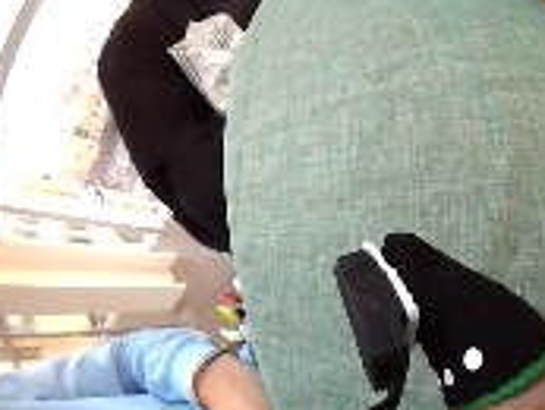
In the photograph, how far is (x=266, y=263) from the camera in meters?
0.148

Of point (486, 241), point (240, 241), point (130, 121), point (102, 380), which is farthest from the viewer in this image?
point (130, 121)

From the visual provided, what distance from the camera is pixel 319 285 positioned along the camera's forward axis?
0.123m

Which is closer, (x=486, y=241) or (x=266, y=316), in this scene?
(x=486, y=241)

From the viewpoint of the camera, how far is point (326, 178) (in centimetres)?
13.2

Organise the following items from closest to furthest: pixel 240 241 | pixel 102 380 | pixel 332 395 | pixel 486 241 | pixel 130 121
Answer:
pixel 486 241 → pixel 332 395 → pixel 240 241 → pixel 102 380 → pixel 130 121

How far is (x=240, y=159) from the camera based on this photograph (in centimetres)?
17.9

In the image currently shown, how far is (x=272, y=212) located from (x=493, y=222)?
11.8 cm

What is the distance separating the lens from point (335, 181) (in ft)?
0.422

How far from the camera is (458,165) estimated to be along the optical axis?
91mm

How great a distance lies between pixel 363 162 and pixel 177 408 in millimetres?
325

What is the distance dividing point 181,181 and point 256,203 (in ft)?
1.109

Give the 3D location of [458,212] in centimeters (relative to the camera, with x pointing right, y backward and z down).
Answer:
(8.0, -8.8, 0.0)

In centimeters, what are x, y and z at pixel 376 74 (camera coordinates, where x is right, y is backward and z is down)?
(5.5, -12.4, -7.6)

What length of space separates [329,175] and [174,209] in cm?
41.8

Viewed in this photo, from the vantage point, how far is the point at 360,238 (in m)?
0.114

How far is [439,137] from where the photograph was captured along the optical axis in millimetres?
99

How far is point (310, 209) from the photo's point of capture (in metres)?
0.135

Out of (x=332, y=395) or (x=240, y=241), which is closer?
(x=332, y=395)

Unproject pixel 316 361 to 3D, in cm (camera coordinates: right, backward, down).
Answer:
(2.3, -11.7, 8.7)

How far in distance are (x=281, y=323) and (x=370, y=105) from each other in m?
0.134

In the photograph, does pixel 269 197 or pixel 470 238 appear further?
pixel 269 197
